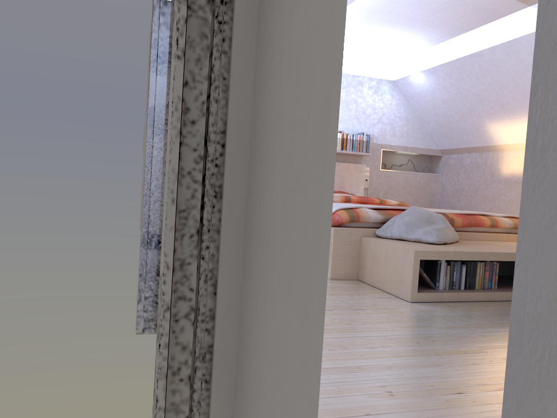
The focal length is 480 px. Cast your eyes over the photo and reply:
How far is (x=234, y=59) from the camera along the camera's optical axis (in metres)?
1.04

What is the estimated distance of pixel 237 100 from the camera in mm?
1044

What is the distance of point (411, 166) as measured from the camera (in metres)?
7.31

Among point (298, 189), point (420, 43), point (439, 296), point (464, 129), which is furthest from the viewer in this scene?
point (464, 129)

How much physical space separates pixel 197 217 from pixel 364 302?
1846 millimetres

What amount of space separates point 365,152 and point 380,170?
45 centimetres

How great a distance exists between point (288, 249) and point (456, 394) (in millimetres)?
1054

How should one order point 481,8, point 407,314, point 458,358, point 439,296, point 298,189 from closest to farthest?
1. point 298,189
2. point 458,358
3. point 407,314
4. point 439,296
5. point 481,8

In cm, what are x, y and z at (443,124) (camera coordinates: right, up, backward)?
(225, 116, -659)

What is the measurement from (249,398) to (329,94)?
627 mm

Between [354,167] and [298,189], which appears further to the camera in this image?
[354,167]

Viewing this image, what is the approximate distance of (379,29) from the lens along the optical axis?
17.1ft

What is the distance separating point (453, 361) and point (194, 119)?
139 centimetres

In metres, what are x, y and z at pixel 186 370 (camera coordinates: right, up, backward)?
(-0.20, -0.36, -1.07)

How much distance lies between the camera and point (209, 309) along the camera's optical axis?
109 cm

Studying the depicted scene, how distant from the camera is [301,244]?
738mm

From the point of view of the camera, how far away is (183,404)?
42.4 inches

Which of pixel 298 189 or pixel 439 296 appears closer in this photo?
pixel 298 189

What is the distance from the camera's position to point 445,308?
269cm

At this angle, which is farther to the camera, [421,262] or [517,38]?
[517,38]

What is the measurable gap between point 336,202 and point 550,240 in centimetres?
466

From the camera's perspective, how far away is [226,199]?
105 cm

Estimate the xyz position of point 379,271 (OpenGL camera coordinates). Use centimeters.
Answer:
(65, -40, -312)
